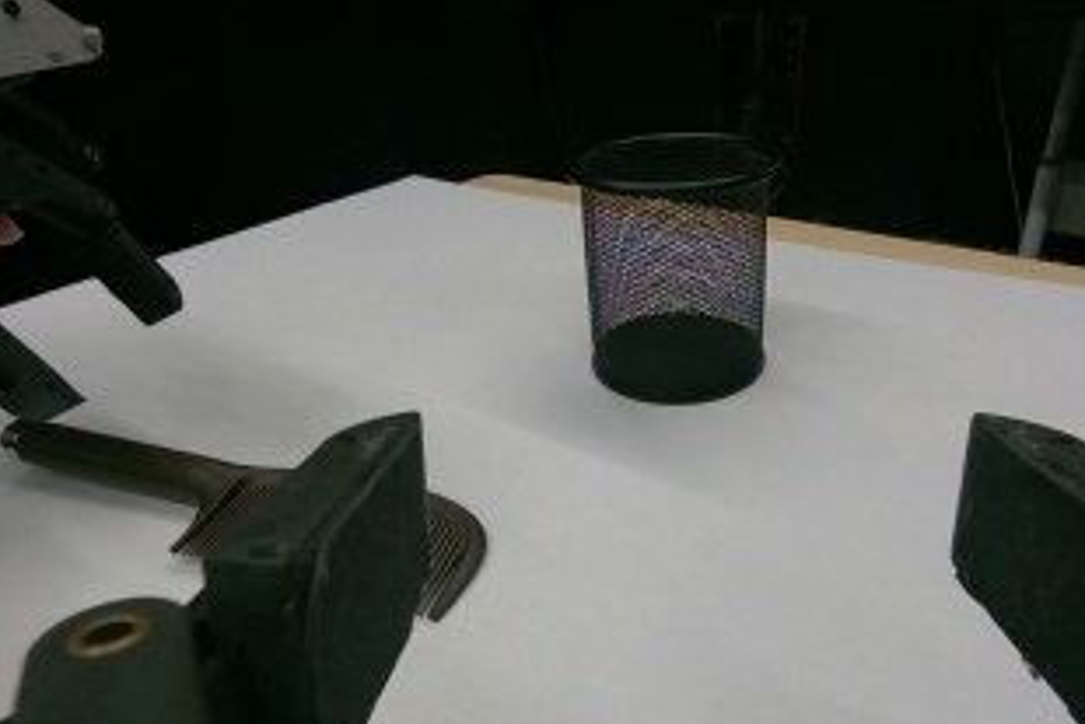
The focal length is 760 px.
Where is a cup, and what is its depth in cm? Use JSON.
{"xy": [680, 271], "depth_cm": 30.5}
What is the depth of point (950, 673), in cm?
21.3
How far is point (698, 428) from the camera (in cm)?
32.4
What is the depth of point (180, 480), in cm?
28.9
